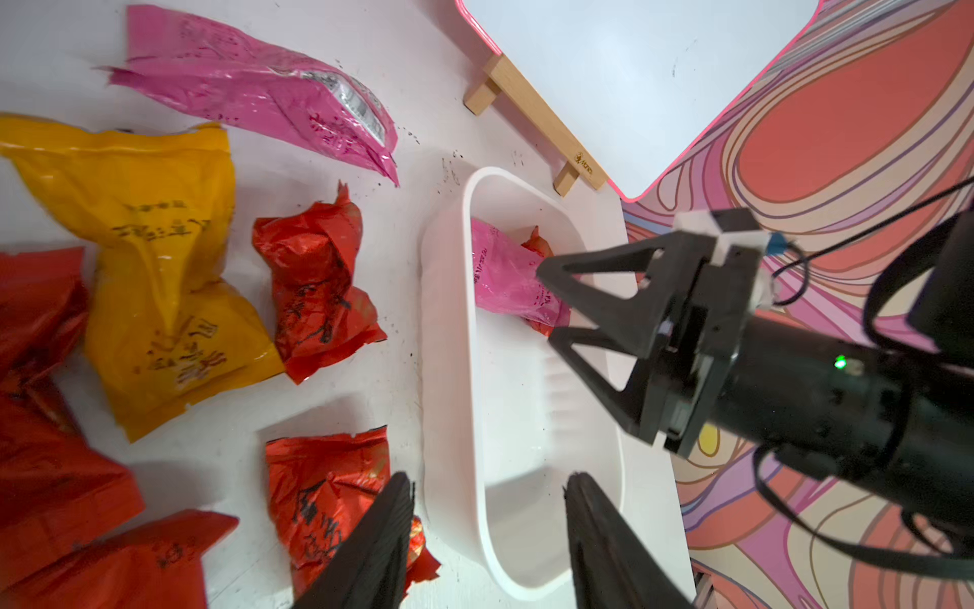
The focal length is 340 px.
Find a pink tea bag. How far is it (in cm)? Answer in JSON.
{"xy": [231, 79], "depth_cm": 15.5}
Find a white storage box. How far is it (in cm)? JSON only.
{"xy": [515, 424], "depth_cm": 28.6}
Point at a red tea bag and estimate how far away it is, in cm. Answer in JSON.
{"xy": [143, 569], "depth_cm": 10.3}
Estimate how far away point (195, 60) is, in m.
0.147
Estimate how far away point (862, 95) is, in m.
0.475
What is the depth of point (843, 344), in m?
0.157
